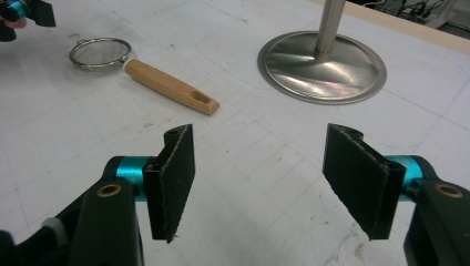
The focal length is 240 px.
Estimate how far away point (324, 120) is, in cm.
22.8
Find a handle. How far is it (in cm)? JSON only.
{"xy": [163, 83], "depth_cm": 24.4}
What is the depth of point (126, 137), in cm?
22.1
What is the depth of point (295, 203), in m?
0.175
